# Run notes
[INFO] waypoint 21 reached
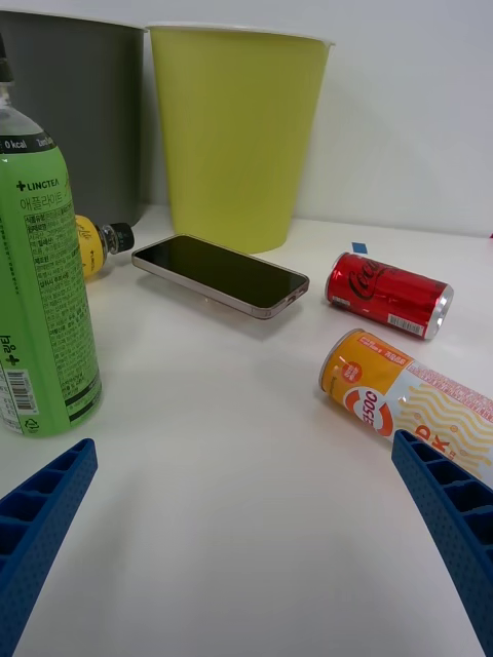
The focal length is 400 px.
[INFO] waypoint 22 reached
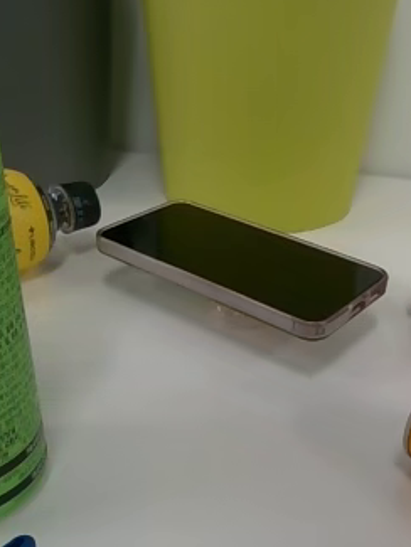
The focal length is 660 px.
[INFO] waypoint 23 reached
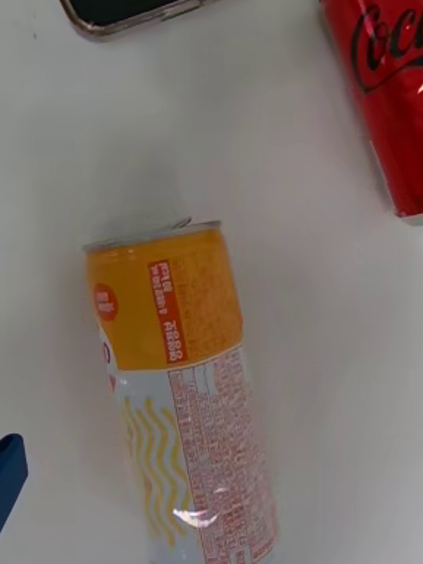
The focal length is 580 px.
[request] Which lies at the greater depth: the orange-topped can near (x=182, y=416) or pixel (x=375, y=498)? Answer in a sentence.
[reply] Of the orange-topped can near (x=182, y=416) and pixel (x=375, y=498), the one with the larger depth is pixel (x=375, y=498).
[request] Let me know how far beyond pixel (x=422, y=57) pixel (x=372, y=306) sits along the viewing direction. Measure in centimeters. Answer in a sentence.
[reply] How much farther pixel (x=372, y=306) is than pixel (x=422, y=57) from the camera: 5 centimetres.
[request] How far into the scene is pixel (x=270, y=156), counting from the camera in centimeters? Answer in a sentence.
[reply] Pixel (x=270, y=156) lies at roughly 25 centimetres from the camera.
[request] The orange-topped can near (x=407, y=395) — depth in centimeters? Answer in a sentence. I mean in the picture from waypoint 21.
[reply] Judging by eye, the orange-topped can near (x=407, y=395) is 23 centimetres from the camera.
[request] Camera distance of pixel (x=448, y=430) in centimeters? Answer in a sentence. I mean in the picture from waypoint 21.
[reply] Pixel (x=448, y=430) lies at roughly 22 centimetres from the camera.
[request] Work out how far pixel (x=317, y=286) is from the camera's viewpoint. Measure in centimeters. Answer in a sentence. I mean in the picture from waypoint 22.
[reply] The camera's distance to pixel (x=317, y=286) comes out to 35 centimetres.
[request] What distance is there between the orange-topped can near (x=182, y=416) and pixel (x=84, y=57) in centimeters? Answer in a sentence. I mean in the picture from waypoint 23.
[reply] From the orange-topped can near (x=182, y=416) to pixel (x=84, y=57) it is 15 centimetres.
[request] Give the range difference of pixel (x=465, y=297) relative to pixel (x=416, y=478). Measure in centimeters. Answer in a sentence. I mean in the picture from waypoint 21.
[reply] The distance from the camera to pixel (x=465, y=297) exceeds that to pixel (x=416, y=478) by 33 centimetres.
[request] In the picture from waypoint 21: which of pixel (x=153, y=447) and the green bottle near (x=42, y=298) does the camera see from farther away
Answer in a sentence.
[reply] Ranking pixel (x=153, y=447) and the green bottle near (x=42, y=298) by depth, the farther comes out as pixel (x=153, y=447).
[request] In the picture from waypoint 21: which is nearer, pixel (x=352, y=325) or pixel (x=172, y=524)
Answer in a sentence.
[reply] Of the two, pixel (x=352, y=325) and pixel (x=172, y=524), the one nearest the camera is pixel (x=172, y=524).
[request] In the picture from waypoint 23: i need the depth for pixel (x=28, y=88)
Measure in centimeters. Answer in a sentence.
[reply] Pixel (x=28, y=88) appears at a camera distance of 23 centimetres.
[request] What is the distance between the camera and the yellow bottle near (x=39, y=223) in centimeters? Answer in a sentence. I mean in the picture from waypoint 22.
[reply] Measured from the camera, the yellow bottle near (x=39, y=223) is 42 centimetres away.
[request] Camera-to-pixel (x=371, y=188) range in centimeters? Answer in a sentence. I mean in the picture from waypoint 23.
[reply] The depth of pixel (x=371, y=188) is 26 centimetres.
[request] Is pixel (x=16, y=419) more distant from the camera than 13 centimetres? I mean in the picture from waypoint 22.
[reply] yes
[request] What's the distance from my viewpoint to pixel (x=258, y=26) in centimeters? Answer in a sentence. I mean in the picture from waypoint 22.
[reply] Looking through the camera, pixel (x=258, y=26) is about 44 centimetres away.
